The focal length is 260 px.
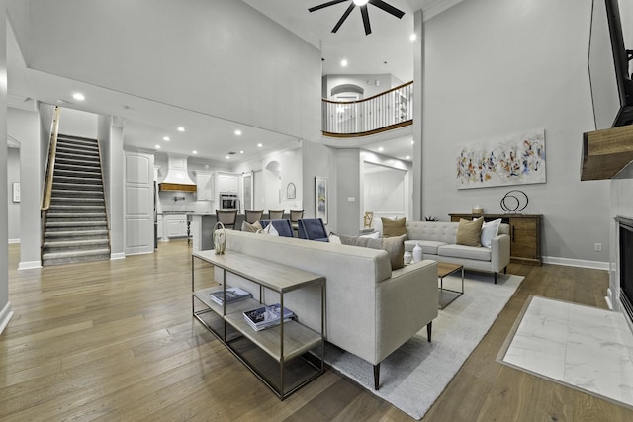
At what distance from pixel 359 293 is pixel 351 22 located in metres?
7.56

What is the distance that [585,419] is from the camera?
1.25 metres

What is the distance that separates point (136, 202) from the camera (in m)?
6.04

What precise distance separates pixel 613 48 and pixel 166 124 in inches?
257

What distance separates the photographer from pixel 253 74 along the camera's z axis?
5.95m

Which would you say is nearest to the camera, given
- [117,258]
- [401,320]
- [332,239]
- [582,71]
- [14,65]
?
[401,320]

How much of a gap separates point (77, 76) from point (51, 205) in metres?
3.24

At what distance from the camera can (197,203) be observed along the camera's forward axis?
974cm

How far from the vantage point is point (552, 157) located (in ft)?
14.8

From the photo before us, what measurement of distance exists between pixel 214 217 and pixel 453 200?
17.0 ft

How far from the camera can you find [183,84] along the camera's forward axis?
482cm

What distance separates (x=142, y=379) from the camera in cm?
156

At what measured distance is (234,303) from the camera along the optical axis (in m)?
2.19

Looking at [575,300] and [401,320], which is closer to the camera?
[401,320]

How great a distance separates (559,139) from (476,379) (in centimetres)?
481

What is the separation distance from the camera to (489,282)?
3.46 meters

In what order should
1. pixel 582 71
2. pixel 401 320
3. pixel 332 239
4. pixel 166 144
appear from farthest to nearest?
pixel 166 144
pixel 582 71
pixel 332 239
pixel 401 320

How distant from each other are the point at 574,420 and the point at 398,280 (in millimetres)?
987

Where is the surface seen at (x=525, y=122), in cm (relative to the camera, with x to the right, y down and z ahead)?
(378, -161, 475)

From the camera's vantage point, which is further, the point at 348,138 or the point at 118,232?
the point at 348,138

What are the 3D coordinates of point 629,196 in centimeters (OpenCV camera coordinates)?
(238, -11, 200)

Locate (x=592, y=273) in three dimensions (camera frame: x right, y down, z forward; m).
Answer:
(4.03, 0.91, 3.83)

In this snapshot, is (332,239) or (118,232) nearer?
(332,239)
